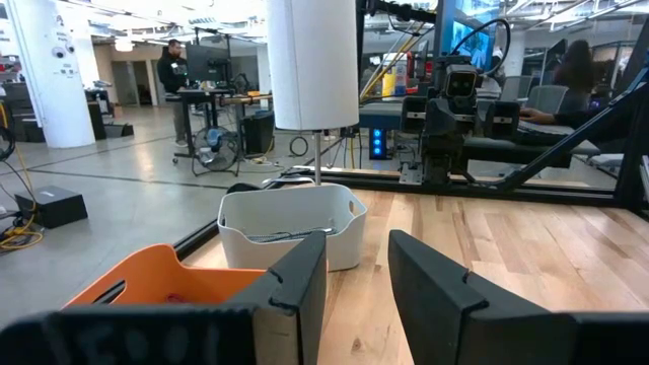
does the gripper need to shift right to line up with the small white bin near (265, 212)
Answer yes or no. no
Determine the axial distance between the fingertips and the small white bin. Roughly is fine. About 378 mm.
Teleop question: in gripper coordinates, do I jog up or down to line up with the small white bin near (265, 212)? Down.
